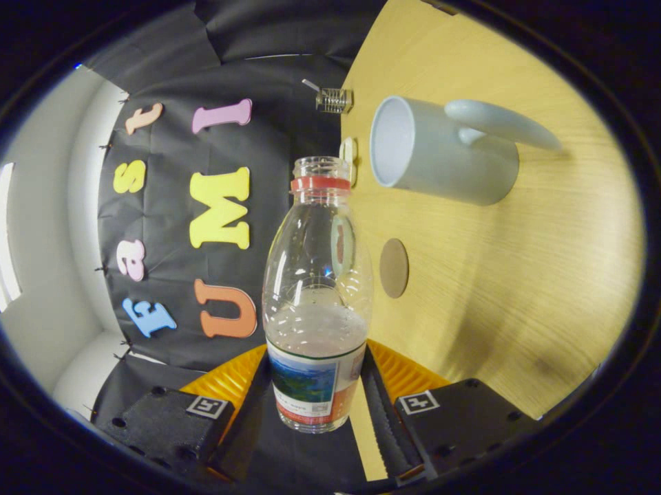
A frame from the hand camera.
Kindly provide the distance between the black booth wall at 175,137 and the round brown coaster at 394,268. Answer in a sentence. Between the black booth wall at 175,137 and the round brown coaster at 394,268, the distance is 107.6 cm.
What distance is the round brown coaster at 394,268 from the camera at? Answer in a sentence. Seen from the camera, the round brown coaster at 394,268 lies at a depth of 35.3 cm.
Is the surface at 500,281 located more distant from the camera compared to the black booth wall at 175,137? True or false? false
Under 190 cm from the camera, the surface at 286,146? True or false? true
